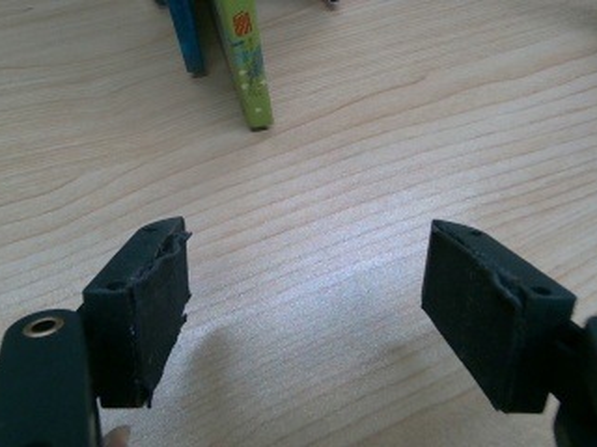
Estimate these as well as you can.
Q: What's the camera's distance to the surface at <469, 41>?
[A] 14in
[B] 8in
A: B
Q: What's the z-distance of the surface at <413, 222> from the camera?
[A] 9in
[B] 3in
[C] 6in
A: C
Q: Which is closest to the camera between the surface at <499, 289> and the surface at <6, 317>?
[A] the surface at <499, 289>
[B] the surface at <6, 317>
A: A
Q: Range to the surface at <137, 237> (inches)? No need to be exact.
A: 3in
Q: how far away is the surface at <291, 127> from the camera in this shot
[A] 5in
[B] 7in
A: B
